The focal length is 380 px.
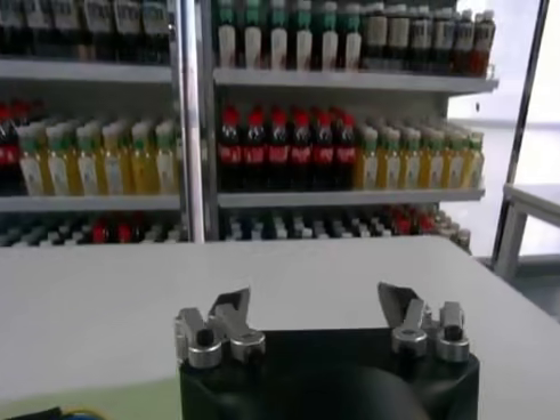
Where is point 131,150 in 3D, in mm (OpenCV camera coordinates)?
(-426, -173, 1127)

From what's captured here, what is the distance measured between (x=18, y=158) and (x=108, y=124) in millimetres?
252

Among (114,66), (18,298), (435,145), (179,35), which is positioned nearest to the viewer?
(18,298)

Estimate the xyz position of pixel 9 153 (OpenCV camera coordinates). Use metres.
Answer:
(-0.739, -0.155, 1.089)

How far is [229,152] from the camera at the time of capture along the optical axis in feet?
3.700

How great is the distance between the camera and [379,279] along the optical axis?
0.523 metres

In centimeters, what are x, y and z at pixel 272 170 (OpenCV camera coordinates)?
(-2.2, -12.0, 116.6)

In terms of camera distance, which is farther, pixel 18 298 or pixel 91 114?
pixel 91 114

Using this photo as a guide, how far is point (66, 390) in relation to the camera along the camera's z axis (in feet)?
1.094

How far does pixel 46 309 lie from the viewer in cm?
45.3

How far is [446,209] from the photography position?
182.8cm

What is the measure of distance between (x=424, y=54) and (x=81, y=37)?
0.981 metres

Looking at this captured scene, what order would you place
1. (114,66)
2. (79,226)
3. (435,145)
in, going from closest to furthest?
(114,66) → (435,145) → (79,226)

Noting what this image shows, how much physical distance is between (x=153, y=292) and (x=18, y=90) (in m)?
1.221

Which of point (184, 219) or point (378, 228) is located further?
point (378, 228)

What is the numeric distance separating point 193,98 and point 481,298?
2.598 ft

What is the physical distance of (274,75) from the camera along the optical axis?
1.082 meters

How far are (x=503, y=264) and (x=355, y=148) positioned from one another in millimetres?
579

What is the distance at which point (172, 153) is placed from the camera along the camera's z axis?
1.129 m

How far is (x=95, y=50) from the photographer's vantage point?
3.495ft

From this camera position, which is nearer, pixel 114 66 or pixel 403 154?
pixel 114 66

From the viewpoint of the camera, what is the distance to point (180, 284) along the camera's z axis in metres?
0.509

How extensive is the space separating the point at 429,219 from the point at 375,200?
25.3 centimetres
